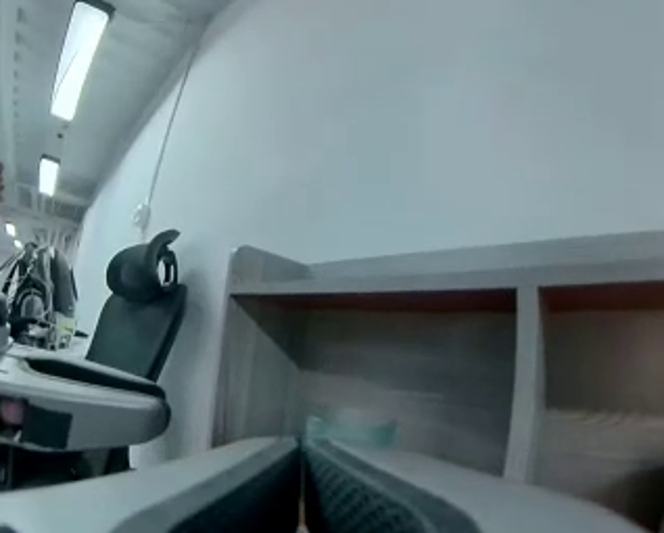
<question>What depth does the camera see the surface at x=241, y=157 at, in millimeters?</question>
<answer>It's roughly 684 mm from the lens.</answer>
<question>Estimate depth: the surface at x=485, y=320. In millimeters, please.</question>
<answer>Maybe 291 mm.</answer>
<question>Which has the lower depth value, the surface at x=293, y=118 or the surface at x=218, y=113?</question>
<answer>It looks like the surface at x=293, y=118 is nearer.</answer>
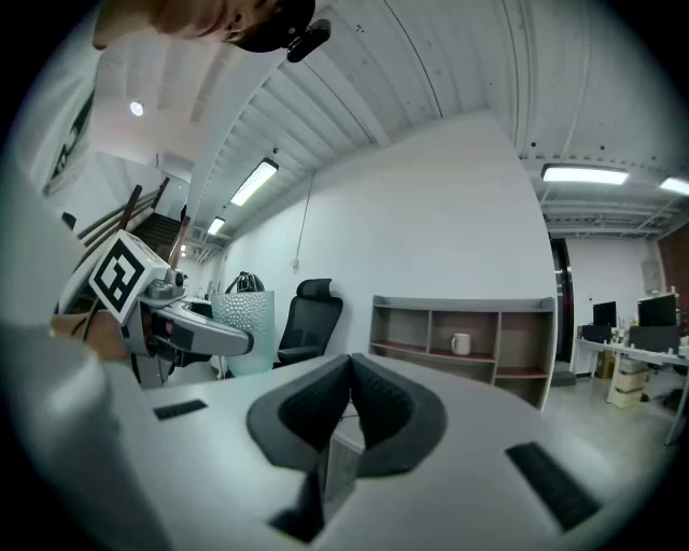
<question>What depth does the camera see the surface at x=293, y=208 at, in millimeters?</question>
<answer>It's roughly 1929 mm from the lens.</answer>
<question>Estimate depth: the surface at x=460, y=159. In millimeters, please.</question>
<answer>Maybe 811 mm.</answer>
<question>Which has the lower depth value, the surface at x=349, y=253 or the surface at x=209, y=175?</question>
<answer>It looks like the surface at x=349, y=253 is nearer.</answer>
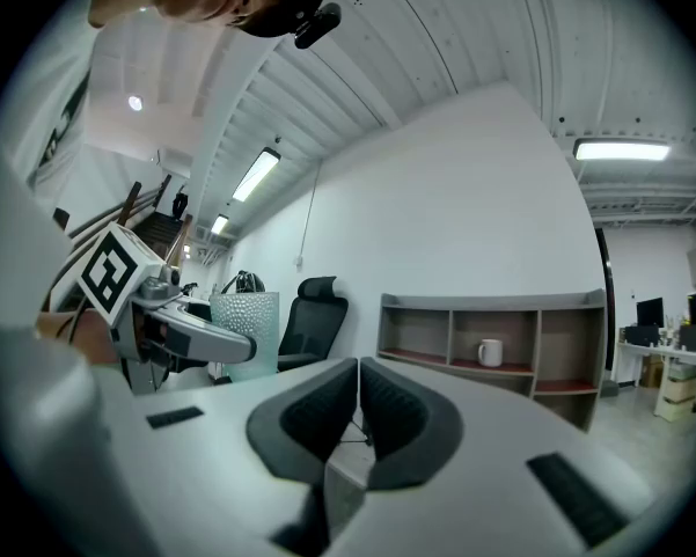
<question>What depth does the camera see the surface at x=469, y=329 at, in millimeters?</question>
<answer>It's roughly 609 mm from the lens.</answer>
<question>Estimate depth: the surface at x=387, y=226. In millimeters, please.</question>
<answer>Maybe 986 mm.</answer>
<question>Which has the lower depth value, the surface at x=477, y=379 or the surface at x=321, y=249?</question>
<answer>It looks like the surface at x=477, y=379 is nearer.</answer>
